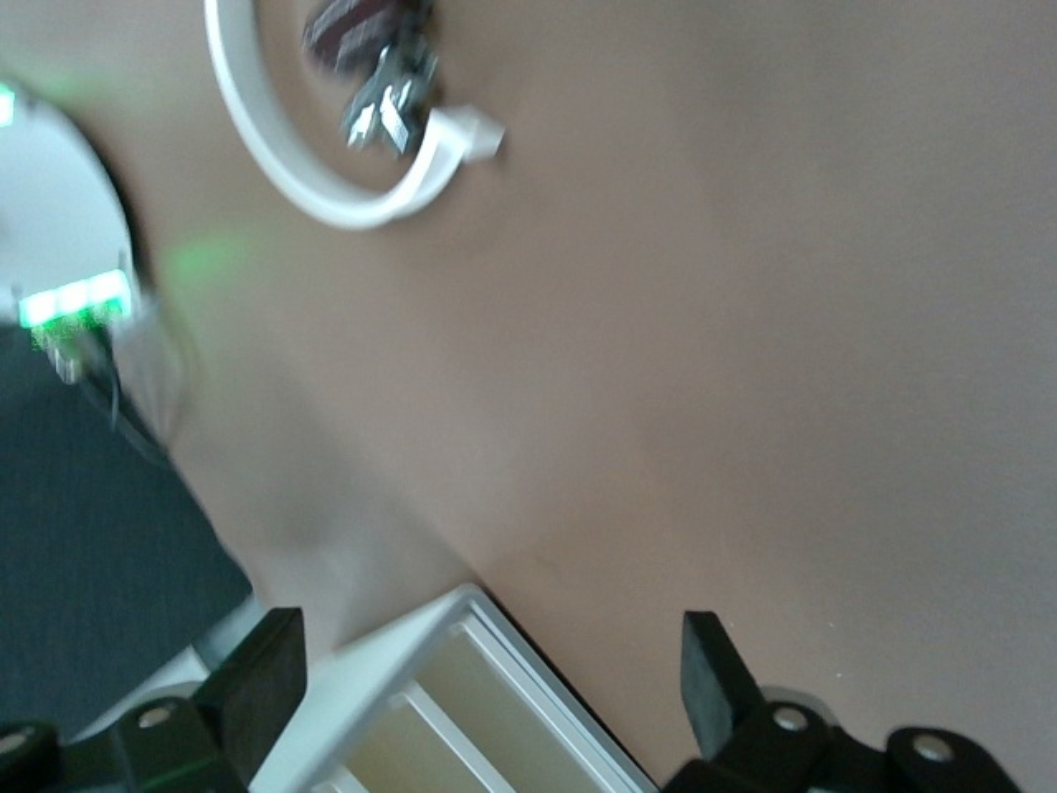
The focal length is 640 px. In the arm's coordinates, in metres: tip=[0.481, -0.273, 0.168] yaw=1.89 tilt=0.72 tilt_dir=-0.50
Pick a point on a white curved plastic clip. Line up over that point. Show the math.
White curved plastic clip: at (459, 132)
Spot straight below the gripper: (720, 362)
Error right in the picture ~ -0.122 m
Error up in the picture ~ 0.093 m
Picture right, in the arm's axes = (cos(yaw), sin(yaw)) = (cos(1.89), sin(1.89)) = (-0.314, 0.949)
Picture up, in the arm's axes = (-sin(yaw), cos(yaw)) = (-0.949, -0.314)
Move = error right * picture right + error up * picture up = -0.122 * (-0.314, 0.949) + 0.093 * (-0.949, -0.314) = (-0.050, -0.145) m
Target = tip + move = (0.481, -0.273) + (-0.050, -0.145) = (0.431, -0.418) m
Length of the move = sqrt((-0.050)**2 + (-0.145)**2) = 0.153 m
Lined up to begin with (within 0.02 m)? 0.153 >= 0.02, so no
